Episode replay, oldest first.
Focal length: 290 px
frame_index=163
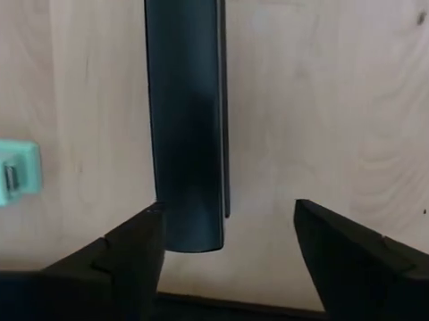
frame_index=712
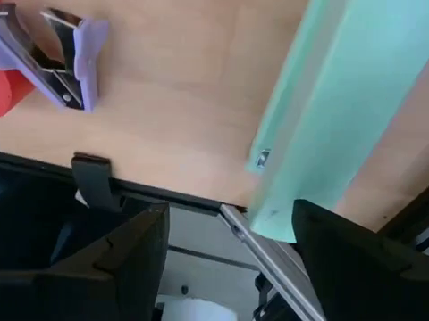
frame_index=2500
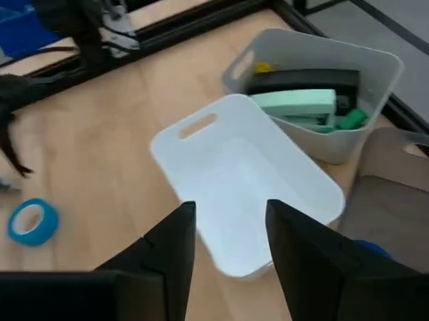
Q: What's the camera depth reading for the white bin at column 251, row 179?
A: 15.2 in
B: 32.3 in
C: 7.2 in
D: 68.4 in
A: A: 15.2 in
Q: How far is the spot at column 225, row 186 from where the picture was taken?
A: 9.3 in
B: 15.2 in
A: B: 15.2 in
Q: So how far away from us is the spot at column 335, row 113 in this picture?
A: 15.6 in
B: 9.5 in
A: A: 15.6 in
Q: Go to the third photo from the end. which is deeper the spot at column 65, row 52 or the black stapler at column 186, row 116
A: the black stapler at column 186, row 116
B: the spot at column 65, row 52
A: B: the spot at column 65, row 52
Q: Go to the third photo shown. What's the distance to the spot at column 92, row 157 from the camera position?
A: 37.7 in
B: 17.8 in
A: B: 17.8 in
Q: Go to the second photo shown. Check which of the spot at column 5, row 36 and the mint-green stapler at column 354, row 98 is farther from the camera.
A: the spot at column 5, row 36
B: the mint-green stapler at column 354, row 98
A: A: the spot at column 5, row 36
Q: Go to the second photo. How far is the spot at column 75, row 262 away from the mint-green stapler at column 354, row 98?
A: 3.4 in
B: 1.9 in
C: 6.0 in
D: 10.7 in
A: A: 3.4 in
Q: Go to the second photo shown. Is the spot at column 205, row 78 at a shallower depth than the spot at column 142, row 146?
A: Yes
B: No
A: A: Yes
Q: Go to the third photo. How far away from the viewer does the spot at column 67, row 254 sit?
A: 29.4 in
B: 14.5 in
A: B: 14.5 in
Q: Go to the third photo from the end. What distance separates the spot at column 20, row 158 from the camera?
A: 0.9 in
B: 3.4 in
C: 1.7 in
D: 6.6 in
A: D: 6.6 in
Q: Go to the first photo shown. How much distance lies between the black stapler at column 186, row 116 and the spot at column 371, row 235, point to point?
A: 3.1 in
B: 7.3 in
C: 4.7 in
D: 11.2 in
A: A: 3.1 in
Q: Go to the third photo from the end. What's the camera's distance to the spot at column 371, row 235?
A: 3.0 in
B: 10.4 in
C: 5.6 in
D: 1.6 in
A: A: 3.0 in
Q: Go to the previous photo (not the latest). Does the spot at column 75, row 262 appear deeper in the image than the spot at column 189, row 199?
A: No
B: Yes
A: A: No
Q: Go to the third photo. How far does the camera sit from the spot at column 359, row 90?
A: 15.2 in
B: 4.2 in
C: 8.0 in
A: A: 15.2 in
